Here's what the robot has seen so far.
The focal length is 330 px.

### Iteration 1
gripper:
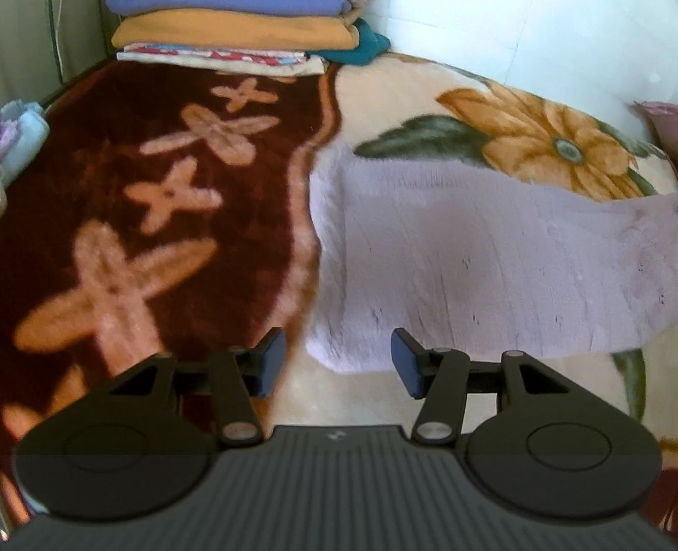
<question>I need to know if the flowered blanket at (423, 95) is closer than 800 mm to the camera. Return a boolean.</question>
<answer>true</answer>

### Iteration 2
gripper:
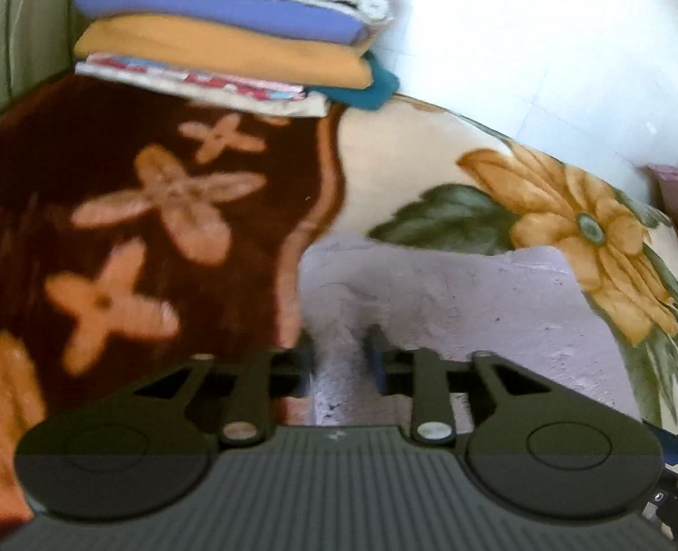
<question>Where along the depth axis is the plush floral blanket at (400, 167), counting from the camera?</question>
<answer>around 387 mm</answer>
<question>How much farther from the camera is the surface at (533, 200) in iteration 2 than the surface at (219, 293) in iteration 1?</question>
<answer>204 mm</answer>
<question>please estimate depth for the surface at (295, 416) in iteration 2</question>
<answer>around 164 mm</answer>
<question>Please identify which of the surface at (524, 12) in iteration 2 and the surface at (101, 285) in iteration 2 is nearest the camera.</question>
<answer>the surface at (101, 285) in iteration 2</answer>
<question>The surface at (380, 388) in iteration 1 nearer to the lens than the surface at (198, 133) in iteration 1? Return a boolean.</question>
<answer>true</answer>
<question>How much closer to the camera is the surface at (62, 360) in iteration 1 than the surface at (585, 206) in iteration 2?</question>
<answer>296 mm</answer>
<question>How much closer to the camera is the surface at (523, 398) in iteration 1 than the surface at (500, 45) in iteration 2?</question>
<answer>426 mm</answer>
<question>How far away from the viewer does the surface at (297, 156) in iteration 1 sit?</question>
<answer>around 336 mm</answer>
